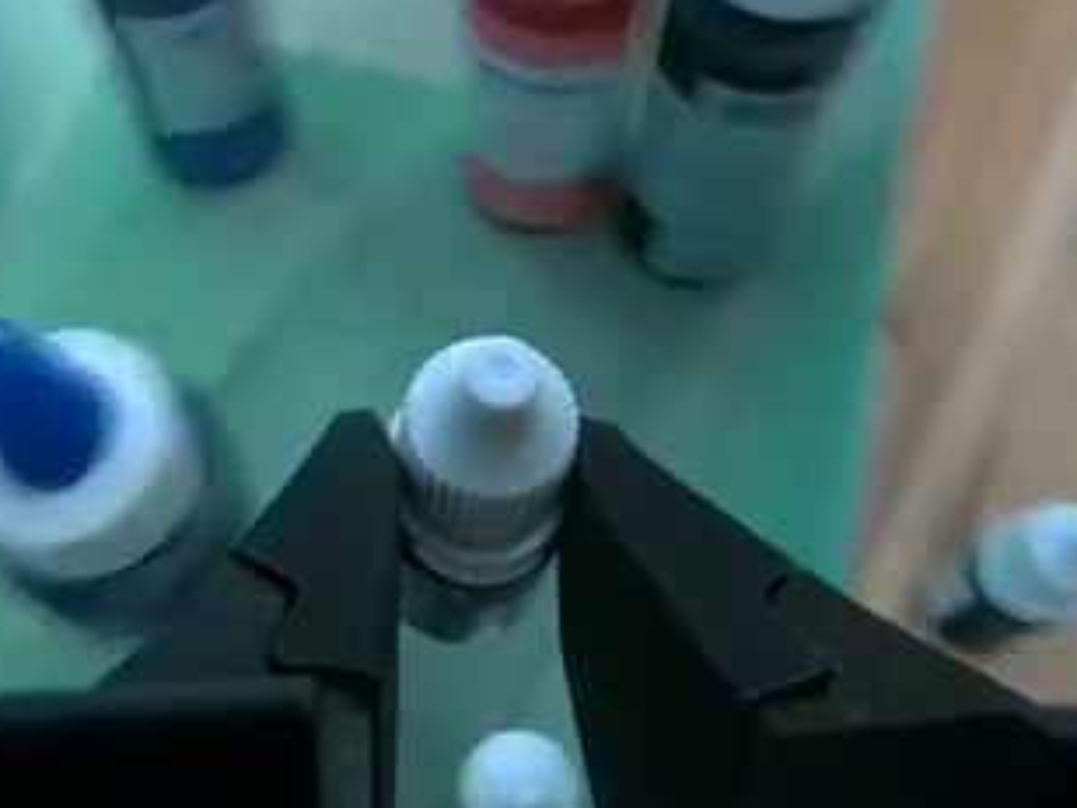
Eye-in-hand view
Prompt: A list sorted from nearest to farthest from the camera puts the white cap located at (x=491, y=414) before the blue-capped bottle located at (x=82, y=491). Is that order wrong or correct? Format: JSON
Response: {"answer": "correct"}

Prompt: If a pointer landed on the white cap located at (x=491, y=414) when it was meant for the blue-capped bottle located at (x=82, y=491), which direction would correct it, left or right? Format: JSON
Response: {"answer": "left"}

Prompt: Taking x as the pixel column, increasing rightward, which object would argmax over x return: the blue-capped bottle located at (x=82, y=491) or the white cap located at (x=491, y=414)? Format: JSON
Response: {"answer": "the white cap"}

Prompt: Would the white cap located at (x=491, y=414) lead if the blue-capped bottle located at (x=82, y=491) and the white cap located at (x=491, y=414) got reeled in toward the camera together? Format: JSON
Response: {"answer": "yes"}

